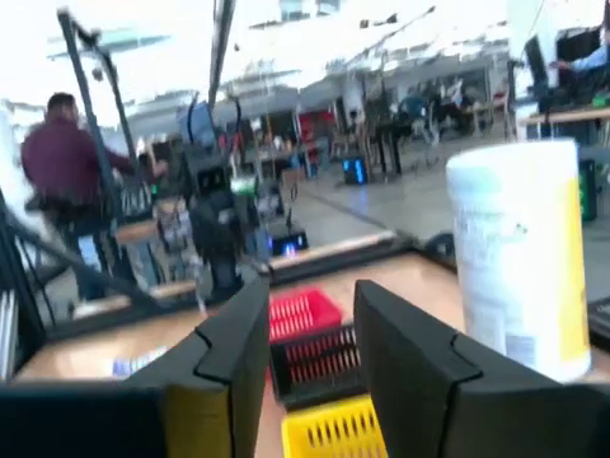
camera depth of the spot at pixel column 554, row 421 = 4.3 centimetres
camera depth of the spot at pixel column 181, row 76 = 387.8 centimetres
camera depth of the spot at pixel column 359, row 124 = 519.7 centimetres
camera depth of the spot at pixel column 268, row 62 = 479.5 centimetres
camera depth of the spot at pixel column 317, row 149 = 519.5 centimetres
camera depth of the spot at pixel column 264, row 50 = 474.0 centimetres
